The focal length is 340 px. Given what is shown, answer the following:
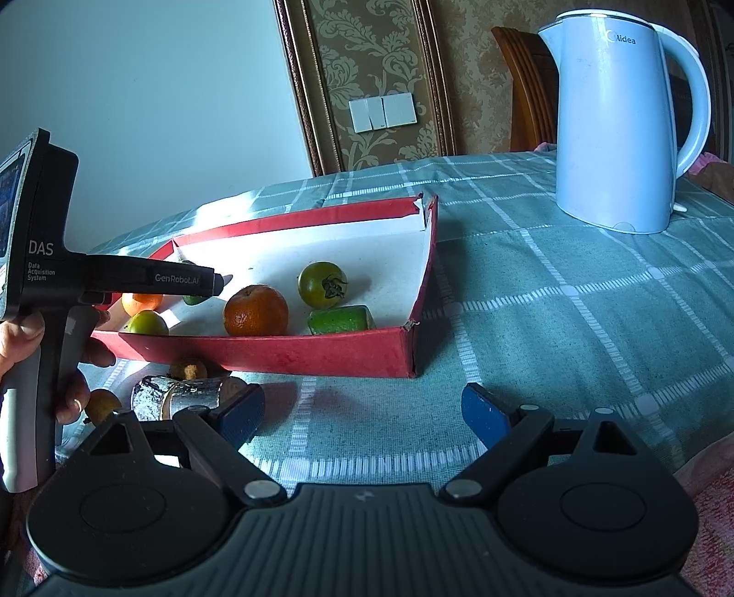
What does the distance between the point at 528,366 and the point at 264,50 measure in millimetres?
915

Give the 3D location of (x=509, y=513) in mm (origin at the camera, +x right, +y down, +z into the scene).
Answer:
(25, 35, 47)

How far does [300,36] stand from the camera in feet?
2.116

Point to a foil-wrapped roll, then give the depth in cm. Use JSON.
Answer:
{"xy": [183, 394], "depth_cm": 14.5}

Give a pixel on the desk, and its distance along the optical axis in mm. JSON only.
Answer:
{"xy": [527, 285], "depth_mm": 227}

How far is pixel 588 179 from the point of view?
0.277 metres

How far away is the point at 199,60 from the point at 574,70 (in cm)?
86.6

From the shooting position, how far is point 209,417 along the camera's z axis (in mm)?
90

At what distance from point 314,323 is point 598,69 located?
344 mm

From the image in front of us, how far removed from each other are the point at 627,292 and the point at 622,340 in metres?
0.058

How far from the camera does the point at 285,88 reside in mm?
740

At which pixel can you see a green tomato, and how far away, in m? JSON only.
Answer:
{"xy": [322, 284], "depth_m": 0.228}

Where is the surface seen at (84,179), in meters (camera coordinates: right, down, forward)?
(-0.841, -0.378, 0.727)

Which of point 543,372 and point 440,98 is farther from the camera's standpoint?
point 440,98

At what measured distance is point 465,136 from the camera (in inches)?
36.59

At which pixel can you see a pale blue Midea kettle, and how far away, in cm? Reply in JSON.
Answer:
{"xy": [615, 123], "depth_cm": 22.7}

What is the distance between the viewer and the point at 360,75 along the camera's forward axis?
74.0cm

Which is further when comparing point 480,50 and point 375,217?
point 480,50

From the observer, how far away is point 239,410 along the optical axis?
10.5 centimetres

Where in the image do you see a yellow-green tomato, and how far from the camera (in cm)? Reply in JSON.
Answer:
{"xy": [146, 322], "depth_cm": 22.7}

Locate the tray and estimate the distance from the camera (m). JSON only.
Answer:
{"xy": [320, 353], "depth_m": 0.175}

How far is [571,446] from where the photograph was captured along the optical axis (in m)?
0.080

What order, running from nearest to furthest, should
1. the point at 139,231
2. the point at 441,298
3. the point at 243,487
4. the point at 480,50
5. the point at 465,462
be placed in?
the point at 243,487 → the point at 465,462 → the point at 441,298 → the point at 139,231 → the point at 480,50
